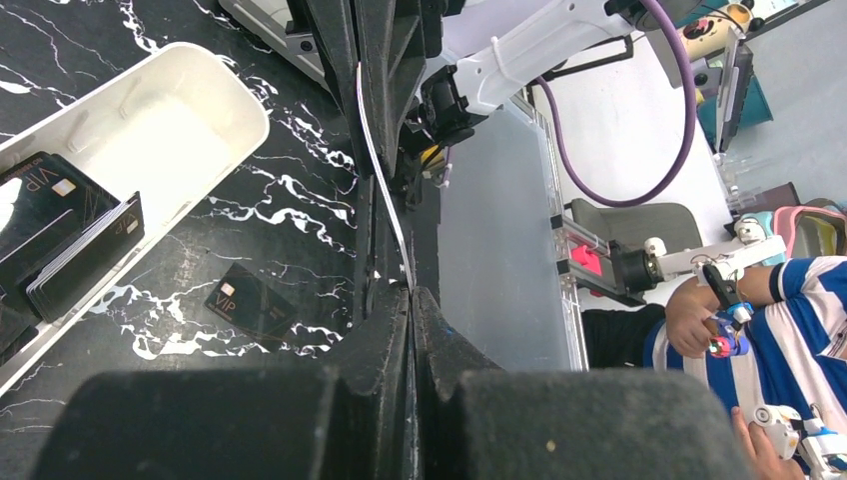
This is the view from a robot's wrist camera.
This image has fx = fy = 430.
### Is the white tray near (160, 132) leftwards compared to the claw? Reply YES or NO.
YES

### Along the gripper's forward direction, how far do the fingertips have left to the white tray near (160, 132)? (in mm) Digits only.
255

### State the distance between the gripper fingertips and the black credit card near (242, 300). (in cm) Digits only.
31.2

